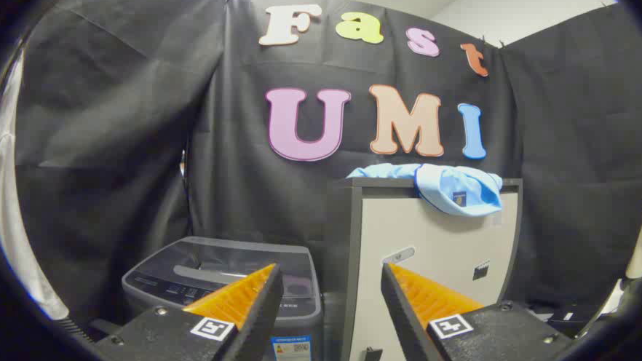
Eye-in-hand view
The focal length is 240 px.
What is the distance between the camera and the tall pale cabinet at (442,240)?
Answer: 34.6 cm
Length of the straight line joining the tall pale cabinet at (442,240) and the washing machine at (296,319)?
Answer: 28.5 cm
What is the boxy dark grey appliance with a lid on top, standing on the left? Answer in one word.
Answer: Washer
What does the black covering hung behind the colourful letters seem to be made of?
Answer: It seems to be made of fabric.
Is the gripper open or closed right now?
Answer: The gripper is open, with a clear gap between its two fingers.
